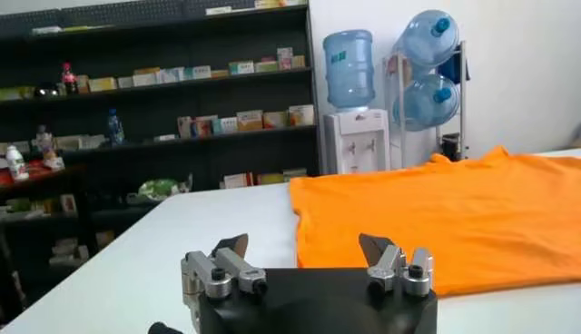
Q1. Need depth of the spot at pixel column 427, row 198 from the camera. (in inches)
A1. About 19.1 in.

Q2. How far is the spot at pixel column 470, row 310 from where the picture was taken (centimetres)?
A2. It's about 24.0 cm away.

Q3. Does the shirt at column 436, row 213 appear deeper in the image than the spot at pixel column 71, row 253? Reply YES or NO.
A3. NO

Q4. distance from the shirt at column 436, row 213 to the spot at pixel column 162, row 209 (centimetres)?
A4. It's about 50.4 cm.

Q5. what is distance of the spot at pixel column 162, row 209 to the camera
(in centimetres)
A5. Looks like 60.4 cm.

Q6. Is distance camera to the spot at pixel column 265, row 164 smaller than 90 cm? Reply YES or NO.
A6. NO

